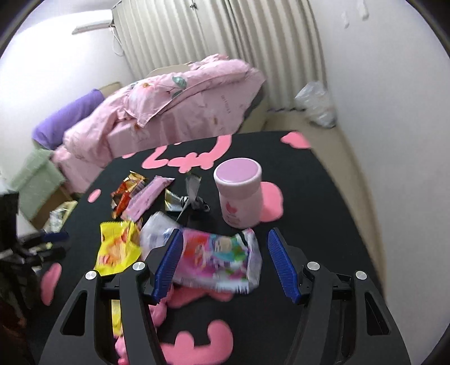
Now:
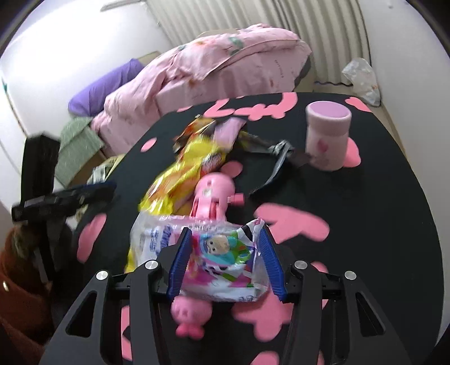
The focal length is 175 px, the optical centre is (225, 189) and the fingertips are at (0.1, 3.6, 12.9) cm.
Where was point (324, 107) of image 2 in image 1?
[233, 169]
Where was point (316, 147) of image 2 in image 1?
[226, 208]
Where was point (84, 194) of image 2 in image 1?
[42, 254]
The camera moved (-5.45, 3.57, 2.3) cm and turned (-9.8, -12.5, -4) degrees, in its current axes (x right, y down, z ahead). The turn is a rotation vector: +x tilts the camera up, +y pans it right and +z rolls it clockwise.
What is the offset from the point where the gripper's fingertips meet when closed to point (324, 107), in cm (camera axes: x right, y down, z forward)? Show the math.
Same point in image 1: (233, 169)
Lens distortion: too large to triangulate
Depth ≈ 14.5 cm
Right of the camera ≈ 10.4 cm
Down from the camera ≈ -8.5 cm
Offset = (right, down, depth) - fingertips = (10.4, -8.5, 14.5) - (0.1, 3.6, 12.9) = (10.3, -12.1, 1.6) cm
Between the fingers? no
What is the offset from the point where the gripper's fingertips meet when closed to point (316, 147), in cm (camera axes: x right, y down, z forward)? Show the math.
Same point in image 1: (226, 208)
Lens distortion: too large to triangulate
Depth ≈ 16.5 cm
Right of the camera ≈ 9.8 cm
Down from the camera ≈ -4.5 cm
Offset = (right, down, depth) - fingertips = (9.8, -4.5, 16.5) - (0.1, 3.6, 12.9) = (9.7, -8.1, 3.6) cm
Between the fingers? no
